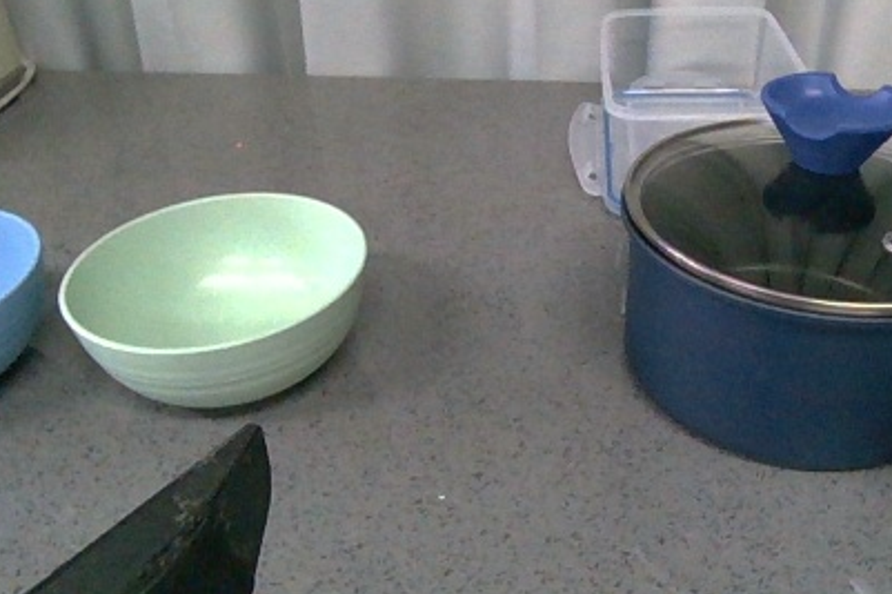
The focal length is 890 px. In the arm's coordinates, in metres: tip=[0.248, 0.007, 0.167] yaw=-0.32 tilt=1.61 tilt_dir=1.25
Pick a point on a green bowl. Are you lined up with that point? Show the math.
Green bowl: pixel (216, 294)
Spot straight below the gripper: below the image
Gap right in the image ~ -0.182 m
Gap up in the image ~ 0.317 m
Image right, in the arm's axes = (cos(yaw), sin(yaw)) = (cos(-0.32), sin(-0.32)) = (0.949, -0.315)
Image up, in the arm's axes = (-sin(yaw), cos(yaw)) = (0.315, 0.949)
Move = gap right * image right + gap up * image up = -0.182 * (0.949, -0.315) + 0.317 * (0.315, 0.949) = (-0.073, 0.358) m
Goal = tip + move = (0.248, 0.007) + (-0.073, 0.358) = (0.175, 0.365) m
Length of the move = sqrt((-0.073)**2 + 0.358**2) = 0.365 m
Lined up (within 0.02 m)? 0.365 >= 0.02, so no
